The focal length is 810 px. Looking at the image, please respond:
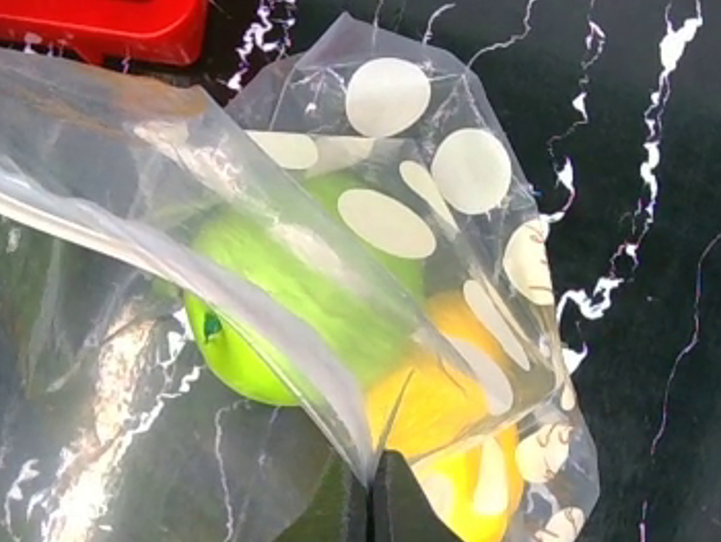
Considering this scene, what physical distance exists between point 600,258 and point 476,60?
108 mm

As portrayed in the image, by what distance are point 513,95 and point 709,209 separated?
10.5 cm

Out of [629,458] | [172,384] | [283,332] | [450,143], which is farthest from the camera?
[629,458]

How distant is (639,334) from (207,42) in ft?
0.796

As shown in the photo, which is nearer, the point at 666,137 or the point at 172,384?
the point at 172,384

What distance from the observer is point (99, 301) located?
0.247m

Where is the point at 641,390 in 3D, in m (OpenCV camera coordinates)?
(0.130, 0.055, 0.366)

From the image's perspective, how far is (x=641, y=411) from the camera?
1.196 feet

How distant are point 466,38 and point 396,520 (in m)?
0.320

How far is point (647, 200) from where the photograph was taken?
376 mm

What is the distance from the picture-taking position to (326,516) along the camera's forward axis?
10.6 centimetres

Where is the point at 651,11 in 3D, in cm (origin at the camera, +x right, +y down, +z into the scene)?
(13.6, -12.0, 38.6)

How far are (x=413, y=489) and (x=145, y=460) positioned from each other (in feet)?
0.478

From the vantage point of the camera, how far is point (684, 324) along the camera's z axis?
36.8 cm

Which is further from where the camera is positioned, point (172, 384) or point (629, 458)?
point (629, 458)

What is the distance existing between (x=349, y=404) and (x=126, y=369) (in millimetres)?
163

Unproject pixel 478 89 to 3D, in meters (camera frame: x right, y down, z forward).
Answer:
(0.055, -0.083, 0.383)

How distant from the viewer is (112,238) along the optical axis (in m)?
0.103

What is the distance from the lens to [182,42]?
0.326 metres

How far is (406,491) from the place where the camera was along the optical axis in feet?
0.383

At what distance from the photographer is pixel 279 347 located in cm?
10.4

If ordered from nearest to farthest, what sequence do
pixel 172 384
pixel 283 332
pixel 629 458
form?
1. pixel 283 332
2. pixel 172 384
3. pixel 629 458
